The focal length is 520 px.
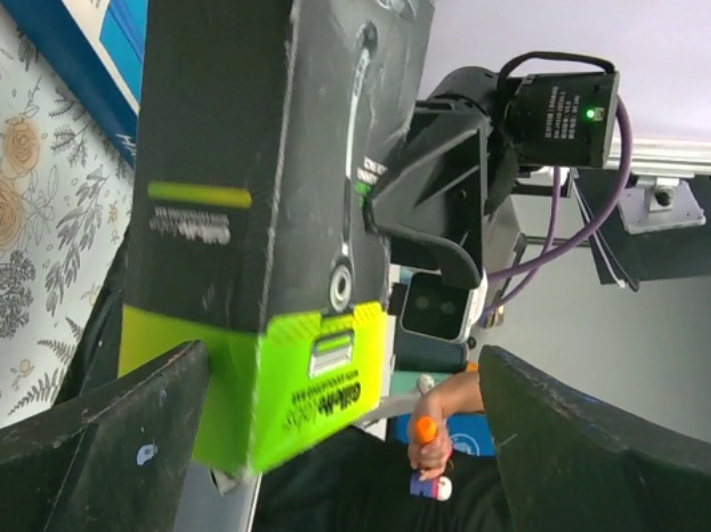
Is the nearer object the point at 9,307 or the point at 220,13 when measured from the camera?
the point at 220,13

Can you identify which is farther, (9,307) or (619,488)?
(9,307)

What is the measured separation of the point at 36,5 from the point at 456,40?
0.620 m

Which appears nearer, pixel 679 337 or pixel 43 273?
pixel 43 273

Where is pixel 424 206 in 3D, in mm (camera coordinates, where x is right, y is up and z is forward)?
(31, 27, 241)

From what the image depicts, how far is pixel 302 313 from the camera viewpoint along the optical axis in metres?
0.165

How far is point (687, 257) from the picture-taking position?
88.8 centimetres

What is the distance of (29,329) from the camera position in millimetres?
299

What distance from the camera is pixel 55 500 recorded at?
70mm

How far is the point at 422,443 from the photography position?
82.5cm

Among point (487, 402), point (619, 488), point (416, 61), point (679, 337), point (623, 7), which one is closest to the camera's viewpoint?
point (619, 488)

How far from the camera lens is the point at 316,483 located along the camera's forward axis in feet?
3.335

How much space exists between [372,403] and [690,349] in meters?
3.167

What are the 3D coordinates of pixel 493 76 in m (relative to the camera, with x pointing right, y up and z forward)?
(0.090, 0.124, 0.347)

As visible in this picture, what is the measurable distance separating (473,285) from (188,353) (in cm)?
19.8

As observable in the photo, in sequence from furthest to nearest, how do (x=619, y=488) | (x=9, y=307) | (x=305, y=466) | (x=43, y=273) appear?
(x=305, y=466), (x=43, y=273), (x=9, y=307), (x=619, y=488)

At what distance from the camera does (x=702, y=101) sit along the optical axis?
2.760 feet

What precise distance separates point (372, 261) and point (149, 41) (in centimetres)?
10.8

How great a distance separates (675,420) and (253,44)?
3.130 meters

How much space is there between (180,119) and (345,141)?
5.4 cm

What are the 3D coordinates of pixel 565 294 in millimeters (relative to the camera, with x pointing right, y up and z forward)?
(1213, -167, 3030)

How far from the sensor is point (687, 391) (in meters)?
2.705

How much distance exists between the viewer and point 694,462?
0.213ft
